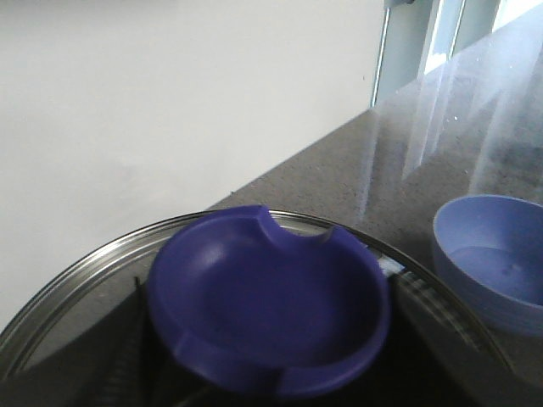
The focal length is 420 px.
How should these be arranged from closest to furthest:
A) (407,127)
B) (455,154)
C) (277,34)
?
(277,34), (455,154), (407,127)

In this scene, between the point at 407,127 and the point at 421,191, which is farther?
the point at 407,127

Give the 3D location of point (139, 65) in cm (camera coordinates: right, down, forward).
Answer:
(-11.3, -10.3, 35.9)

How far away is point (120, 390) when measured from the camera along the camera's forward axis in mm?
75

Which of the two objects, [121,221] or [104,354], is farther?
[121,221]

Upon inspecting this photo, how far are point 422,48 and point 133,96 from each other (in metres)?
1.38

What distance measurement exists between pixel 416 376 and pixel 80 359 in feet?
0.20

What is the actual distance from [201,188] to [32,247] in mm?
184

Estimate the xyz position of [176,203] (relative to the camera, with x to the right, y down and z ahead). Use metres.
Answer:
(-0.105, 0.018, 0.457)

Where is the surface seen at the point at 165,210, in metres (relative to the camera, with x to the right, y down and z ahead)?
(-0.114, 0.026, 0.449)

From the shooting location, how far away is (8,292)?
13.52 inches

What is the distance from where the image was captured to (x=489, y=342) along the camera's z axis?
15.9cm

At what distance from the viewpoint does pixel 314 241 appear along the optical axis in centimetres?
10.9

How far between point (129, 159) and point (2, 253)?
12.5 centimetres

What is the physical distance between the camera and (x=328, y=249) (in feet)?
0.35

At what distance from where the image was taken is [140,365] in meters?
0.09

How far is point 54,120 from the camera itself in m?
0.32

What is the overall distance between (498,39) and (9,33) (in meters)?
1.16

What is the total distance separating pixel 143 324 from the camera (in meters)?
0.09

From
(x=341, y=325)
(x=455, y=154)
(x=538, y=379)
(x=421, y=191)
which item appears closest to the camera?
(x=341, y=325)

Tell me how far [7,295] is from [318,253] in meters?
0.34

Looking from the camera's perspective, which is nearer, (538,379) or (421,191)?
(538,379)

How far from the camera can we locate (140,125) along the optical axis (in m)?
0.38
